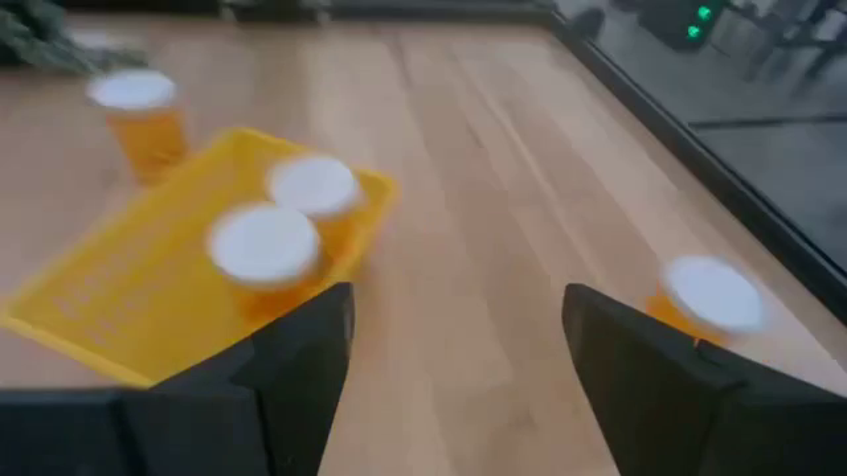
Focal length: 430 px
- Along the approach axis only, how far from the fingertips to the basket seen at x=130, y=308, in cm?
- approx. 9.2 centimetres
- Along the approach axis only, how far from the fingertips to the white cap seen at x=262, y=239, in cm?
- approx. 8.3 centimetres
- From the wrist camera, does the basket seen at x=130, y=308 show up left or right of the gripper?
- left
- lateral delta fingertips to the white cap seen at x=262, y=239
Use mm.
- left: 83 millimetres
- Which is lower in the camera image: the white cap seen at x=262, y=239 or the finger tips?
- the finger tips
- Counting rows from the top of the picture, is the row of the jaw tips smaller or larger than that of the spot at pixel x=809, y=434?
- smaller
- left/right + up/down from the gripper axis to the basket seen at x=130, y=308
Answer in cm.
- left: 15.8 centimetres, then down: 5.2 centimetres
